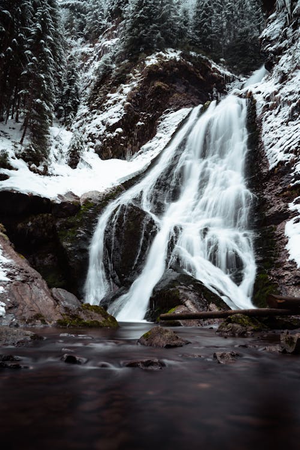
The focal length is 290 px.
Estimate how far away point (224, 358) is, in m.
3.479
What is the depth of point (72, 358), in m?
3.256
